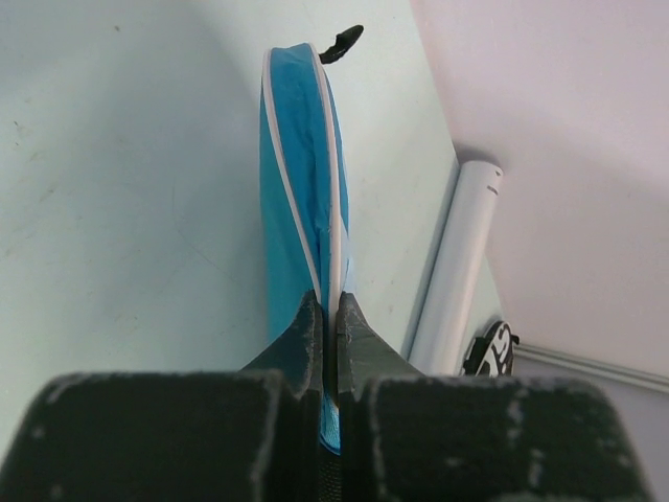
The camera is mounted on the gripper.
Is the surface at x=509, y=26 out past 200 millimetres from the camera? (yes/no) yes
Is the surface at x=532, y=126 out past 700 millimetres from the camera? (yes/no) no
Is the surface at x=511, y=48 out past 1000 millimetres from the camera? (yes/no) no
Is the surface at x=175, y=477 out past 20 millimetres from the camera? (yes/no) yes
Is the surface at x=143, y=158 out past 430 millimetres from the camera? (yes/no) no
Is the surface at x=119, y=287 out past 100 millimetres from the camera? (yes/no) yes
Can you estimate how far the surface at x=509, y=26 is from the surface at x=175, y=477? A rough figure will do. ~562 millimetres
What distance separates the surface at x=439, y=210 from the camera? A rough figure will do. ~615 millimetres
